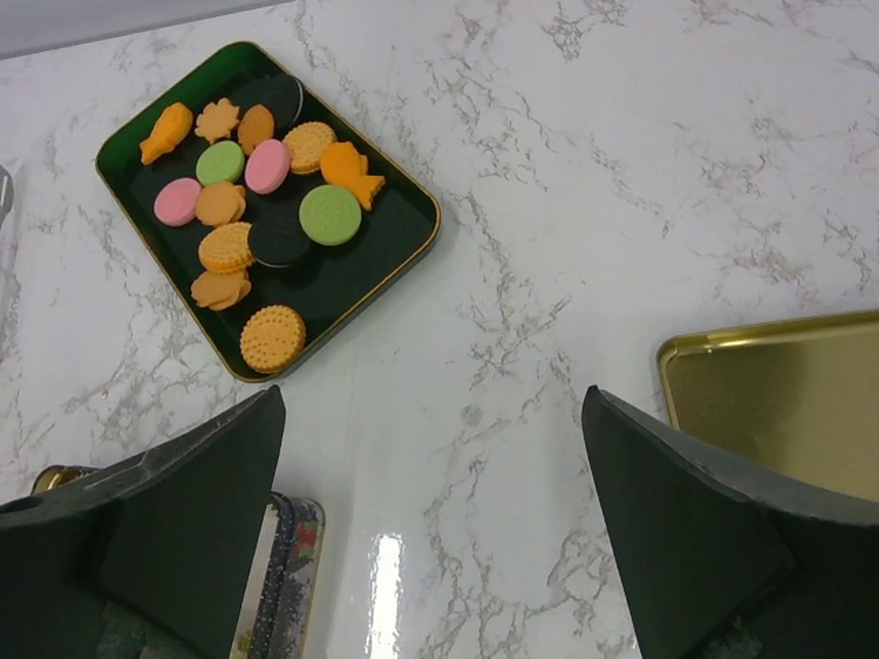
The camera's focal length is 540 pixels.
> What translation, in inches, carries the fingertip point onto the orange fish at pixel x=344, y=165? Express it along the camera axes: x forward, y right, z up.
[10.0, -2.7, 5.7]
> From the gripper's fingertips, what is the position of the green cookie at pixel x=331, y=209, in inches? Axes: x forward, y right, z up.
[9.4, -2.9, 4.3]
